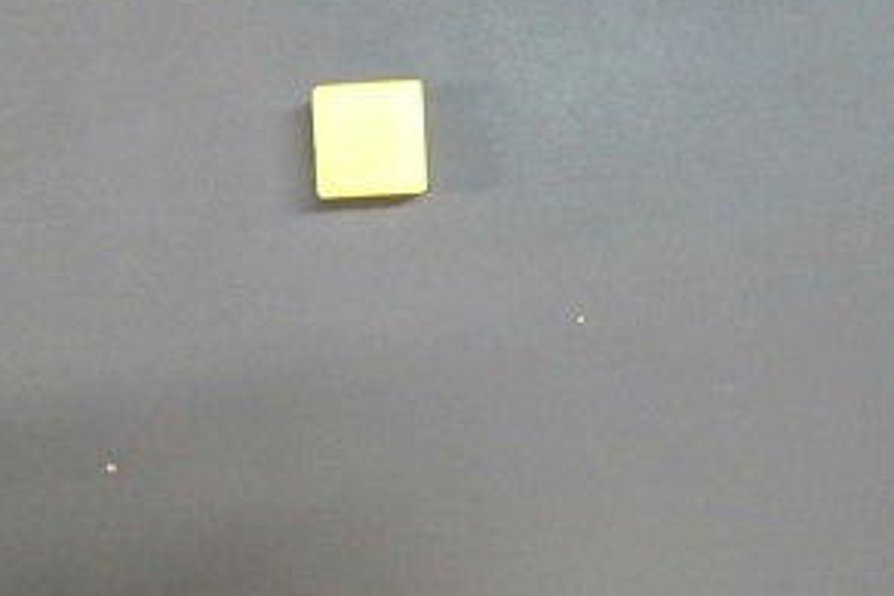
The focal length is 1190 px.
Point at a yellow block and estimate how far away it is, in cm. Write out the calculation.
Position in the image: (373, 152)
Opposite edges: (366, 85), (373, 198)
Span in the image = √((373 − 366)² + (198 − 85)²) = 113 px
Physical span ≈ 5.0 cm
Distance = focal length × physical span ÷ span in the image = 1190 × 5.0 ÷ 113 = 52.7 cm
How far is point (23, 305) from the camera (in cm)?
59.4
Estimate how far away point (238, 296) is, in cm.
59.0
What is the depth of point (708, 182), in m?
0.575
